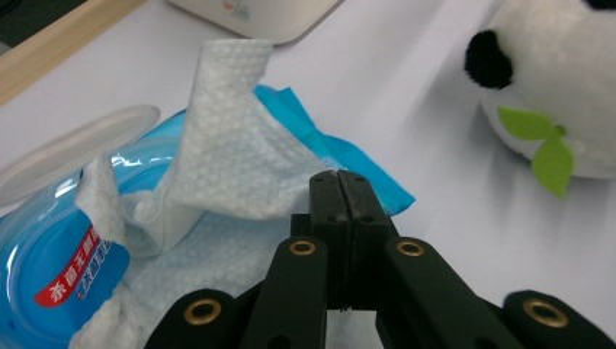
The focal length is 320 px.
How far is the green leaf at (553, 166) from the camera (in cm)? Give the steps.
Real span ≈ 2.6 cm
Opposite edges: (543, 187), (565, 144)
Span in pixels = √((565 − 543)² + (187 − 144)²) = 48 px
Depth = focal length × real span ÷ span in pixels = 320 × 2.6 ÷ 48 = 17.3 cm
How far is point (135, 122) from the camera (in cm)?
23.8
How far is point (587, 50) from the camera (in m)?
0.152
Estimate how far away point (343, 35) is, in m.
0.287
